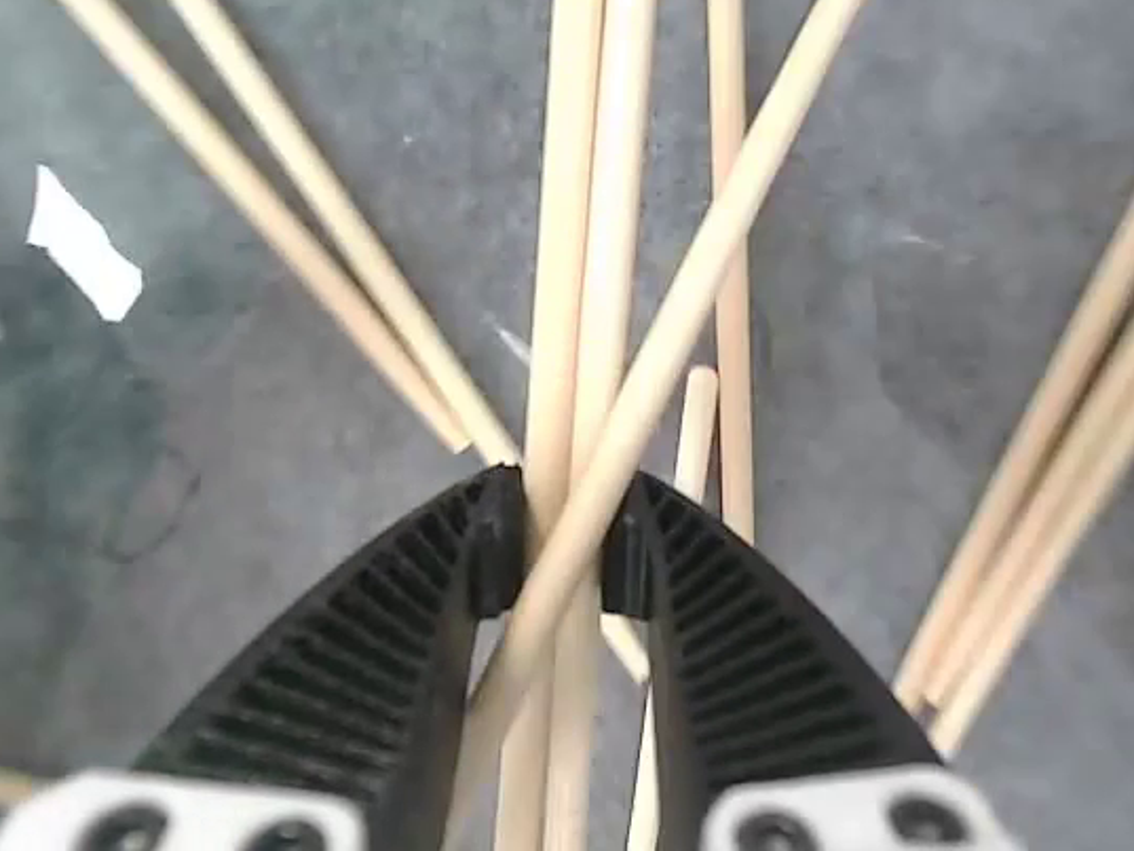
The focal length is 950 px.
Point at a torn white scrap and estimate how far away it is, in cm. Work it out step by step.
Pixel: (64, 229)
Opposite edges: (34, 201), (130, 305)
Size in the image = √((130 - 34)² + (305 - 201)²) = 142 px
Real size ≈ 2.4 cm
Distance = focal length × real size / size in the image = 950 × 2.4 / 142 = 16.1 cm
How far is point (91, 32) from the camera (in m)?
0.162
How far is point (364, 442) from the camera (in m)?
0.176
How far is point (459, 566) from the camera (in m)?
0.107
